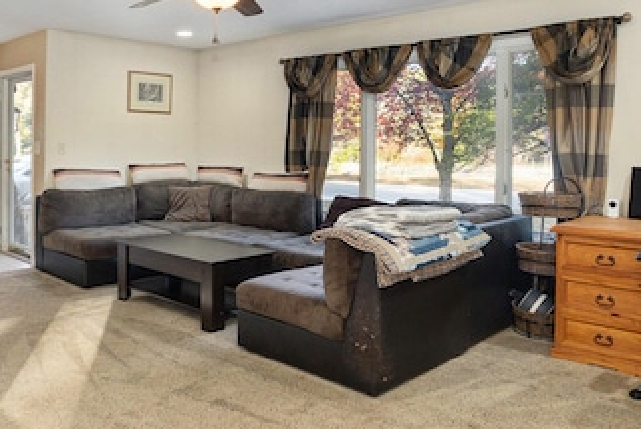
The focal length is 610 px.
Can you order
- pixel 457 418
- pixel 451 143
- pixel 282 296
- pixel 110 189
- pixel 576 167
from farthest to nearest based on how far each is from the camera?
pixel 110 189 → pixel 451 143 → pixel 576 167 → pixel 282 296 → pixel 457 418

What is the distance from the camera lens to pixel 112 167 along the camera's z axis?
6.33 meters

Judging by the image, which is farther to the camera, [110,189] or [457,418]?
[110,189]

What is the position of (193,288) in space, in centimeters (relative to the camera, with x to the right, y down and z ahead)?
(-98, 55, 469)

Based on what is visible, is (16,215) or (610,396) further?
(16,215)

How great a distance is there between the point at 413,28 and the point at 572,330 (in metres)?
2.69

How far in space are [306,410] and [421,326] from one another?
0.80m

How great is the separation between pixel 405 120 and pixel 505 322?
74.5 inches

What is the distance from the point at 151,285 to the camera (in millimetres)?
5206

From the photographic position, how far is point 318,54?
568 cm

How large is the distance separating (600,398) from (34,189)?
17.3 feet

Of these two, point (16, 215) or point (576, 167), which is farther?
point (16, 215)

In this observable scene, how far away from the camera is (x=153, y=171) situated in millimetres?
6534

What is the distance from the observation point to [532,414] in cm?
296

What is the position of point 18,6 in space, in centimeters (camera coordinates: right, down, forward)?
(-246, -169, 472)

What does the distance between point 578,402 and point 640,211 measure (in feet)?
4.73

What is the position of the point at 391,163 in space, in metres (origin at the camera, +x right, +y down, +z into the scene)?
(0.63, -0.46, 5.40)

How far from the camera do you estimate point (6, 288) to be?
5115mm

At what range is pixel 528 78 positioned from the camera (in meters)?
4.49

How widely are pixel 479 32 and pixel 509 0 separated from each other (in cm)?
31

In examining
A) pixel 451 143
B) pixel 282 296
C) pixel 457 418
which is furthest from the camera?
pixel 451 143

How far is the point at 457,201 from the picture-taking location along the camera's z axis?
16.1ft

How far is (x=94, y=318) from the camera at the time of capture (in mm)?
4330
